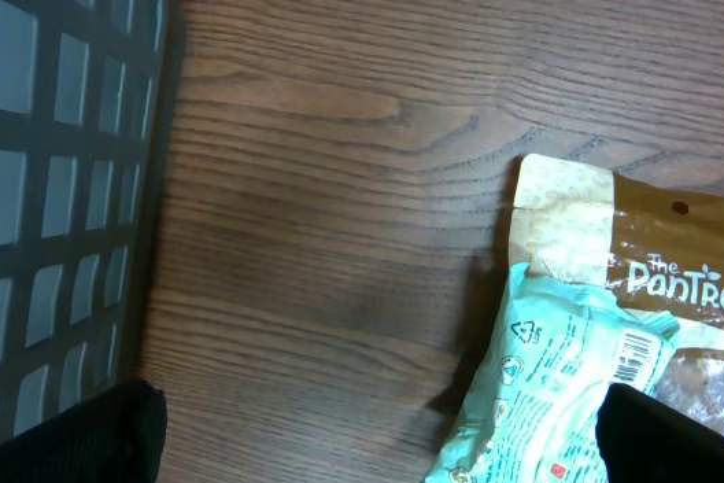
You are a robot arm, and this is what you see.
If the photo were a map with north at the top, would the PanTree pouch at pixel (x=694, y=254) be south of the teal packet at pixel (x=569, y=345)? No.
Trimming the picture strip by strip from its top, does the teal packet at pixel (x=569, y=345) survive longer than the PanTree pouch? Yes.
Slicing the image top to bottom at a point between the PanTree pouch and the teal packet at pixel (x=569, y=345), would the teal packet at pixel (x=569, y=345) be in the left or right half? Left.
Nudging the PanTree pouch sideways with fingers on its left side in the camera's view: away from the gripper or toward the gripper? Away from the gripper.
